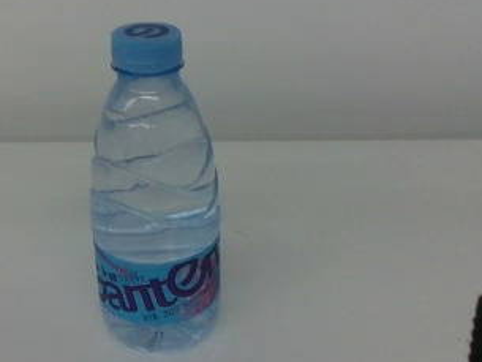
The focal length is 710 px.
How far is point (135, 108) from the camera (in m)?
0.302
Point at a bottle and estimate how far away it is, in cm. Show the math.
Pixel: (155, 211)
Edge pixels: (154, 22), (154, 350)
Span in pixels = 350 - 22 = 328 px
Real span: about 16.1 cm
Distance from the camera = focal length * real span / span in pixels = 710 * 16.1 / 328 = 34.9 cm
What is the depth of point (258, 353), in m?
0.370
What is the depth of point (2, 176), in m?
0.543
